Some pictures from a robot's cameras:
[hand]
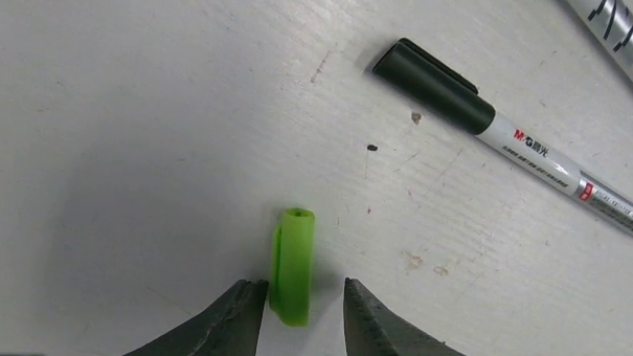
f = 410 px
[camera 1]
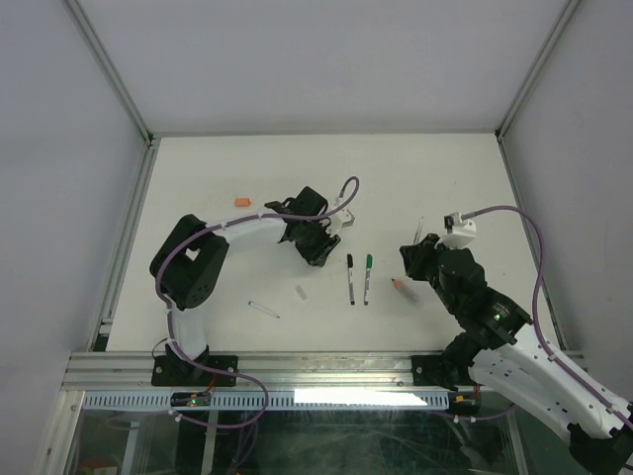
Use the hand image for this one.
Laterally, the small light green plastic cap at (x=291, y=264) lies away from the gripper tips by 3 millimeters left.
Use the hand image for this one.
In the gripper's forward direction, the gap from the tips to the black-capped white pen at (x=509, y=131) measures 30 millimeters.
